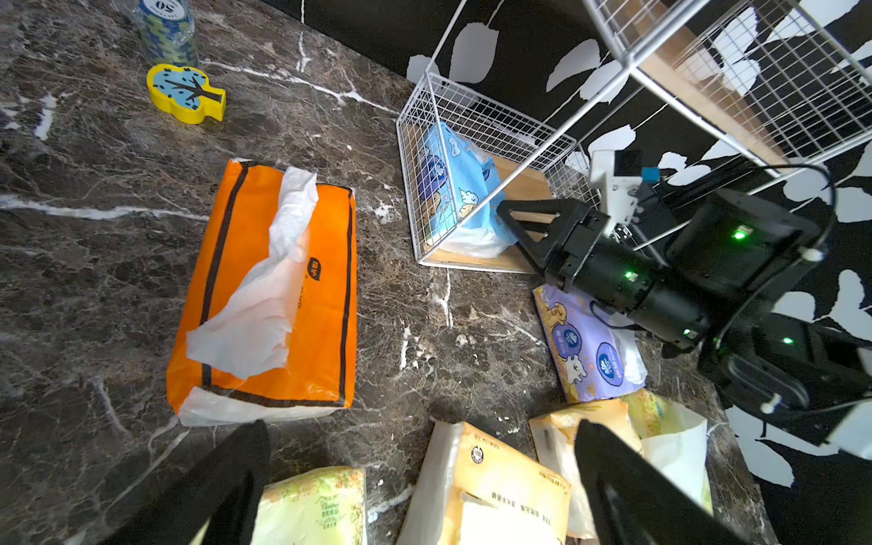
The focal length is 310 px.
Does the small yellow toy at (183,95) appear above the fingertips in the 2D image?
Yes.
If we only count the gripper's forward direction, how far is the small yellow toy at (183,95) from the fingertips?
About 23.7 centimeters.
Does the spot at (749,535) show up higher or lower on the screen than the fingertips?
Lower.
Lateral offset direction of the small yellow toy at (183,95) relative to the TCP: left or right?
Left.
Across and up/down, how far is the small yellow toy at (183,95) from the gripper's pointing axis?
21.3 centimeters to the left, 9.1 centimeters up.
